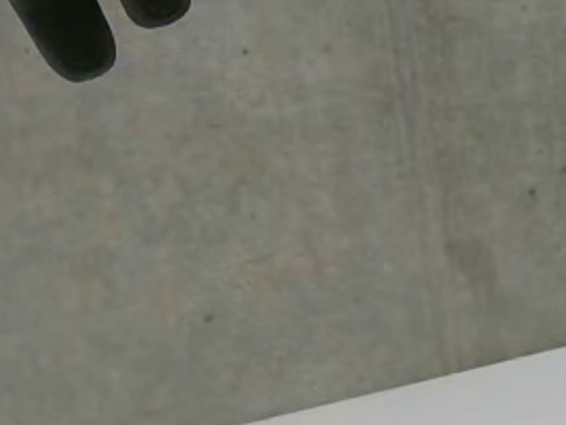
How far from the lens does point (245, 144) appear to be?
27.51 inches

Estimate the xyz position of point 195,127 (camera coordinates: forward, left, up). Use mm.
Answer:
(693, 70, 70)

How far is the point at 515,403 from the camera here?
0.64m

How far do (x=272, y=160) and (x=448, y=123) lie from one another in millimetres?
160

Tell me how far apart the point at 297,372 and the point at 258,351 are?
41mm

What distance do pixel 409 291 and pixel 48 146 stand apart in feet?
1.08

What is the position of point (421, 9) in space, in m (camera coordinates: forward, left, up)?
(0.700, -0.121, 0.176)

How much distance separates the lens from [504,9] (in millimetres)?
707

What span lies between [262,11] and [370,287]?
0.26 m

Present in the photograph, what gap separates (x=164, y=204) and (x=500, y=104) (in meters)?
0.31

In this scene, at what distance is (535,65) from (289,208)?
0.842 ft

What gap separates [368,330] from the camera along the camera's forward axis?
0.73 m

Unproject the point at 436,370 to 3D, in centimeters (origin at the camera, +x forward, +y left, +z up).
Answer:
(74.2, -14.3, -14.6)

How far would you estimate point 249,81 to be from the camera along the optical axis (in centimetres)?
69.3

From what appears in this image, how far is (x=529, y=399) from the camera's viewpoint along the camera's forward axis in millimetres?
646

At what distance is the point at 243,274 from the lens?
712 mm

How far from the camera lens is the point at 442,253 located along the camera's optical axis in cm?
72.9

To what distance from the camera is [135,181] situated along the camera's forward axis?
0.69 metres
